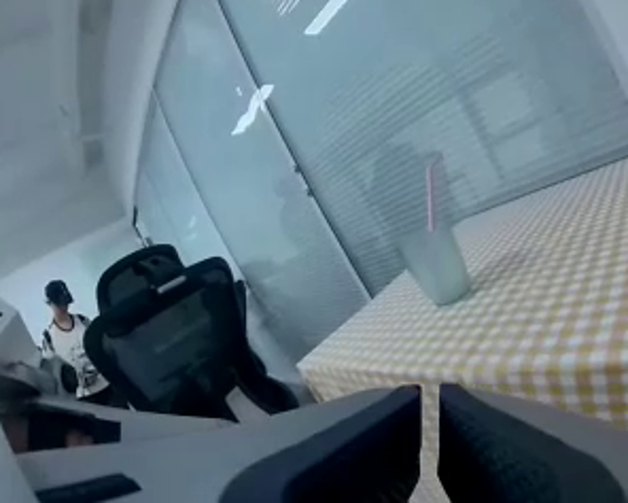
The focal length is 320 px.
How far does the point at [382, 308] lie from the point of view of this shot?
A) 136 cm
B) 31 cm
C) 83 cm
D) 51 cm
D
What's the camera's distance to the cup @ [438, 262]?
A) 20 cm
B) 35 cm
B
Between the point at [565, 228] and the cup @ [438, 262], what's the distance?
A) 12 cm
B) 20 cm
B
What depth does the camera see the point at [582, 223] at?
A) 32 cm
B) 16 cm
A
